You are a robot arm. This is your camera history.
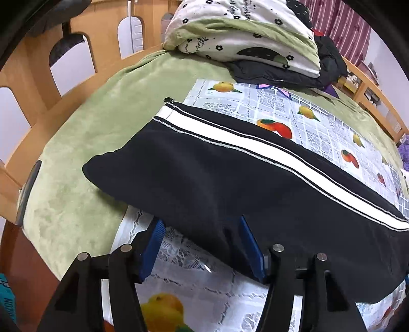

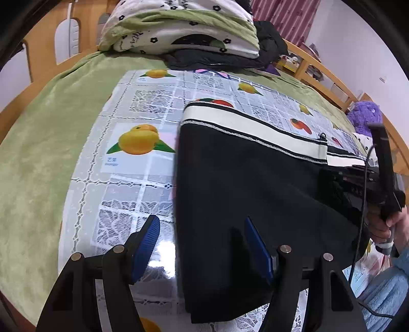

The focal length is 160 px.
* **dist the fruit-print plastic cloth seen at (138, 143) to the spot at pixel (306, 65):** 1208 millimetres
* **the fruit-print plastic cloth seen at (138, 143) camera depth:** 189 millimetres
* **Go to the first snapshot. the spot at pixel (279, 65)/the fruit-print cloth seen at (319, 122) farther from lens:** the spot at pixel (279, 65)
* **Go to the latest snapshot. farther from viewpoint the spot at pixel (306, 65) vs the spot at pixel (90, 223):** the spot at pixel (306, 65)
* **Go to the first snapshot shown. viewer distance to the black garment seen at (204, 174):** 184 millimetres
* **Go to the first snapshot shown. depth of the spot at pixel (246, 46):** 366 millimetres
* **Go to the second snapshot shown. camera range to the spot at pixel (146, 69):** 348 millimetres
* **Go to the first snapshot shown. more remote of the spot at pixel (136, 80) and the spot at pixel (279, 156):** the spot at pixel (136, 80)
